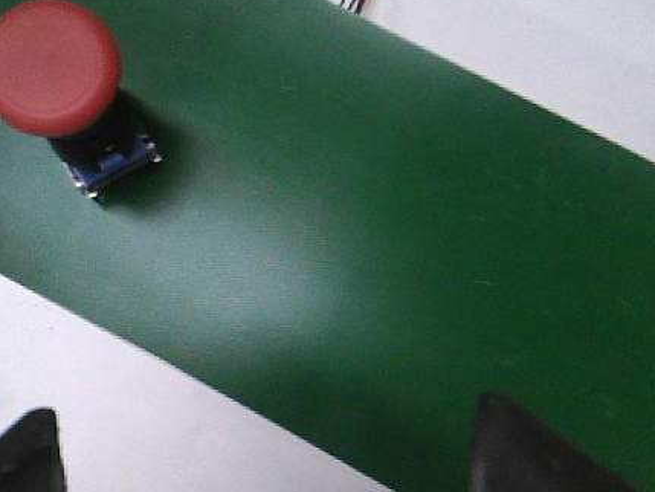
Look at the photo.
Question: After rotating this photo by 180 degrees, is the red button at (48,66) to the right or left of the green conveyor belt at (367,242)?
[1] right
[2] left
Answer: 1

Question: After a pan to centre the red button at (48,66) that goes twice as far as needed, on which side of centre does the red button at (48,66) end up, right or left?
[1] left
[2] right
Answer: 2

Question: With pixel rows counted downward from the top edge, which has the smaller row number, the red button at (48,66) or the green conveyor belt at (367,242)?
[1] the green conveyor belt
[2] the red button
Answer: 2

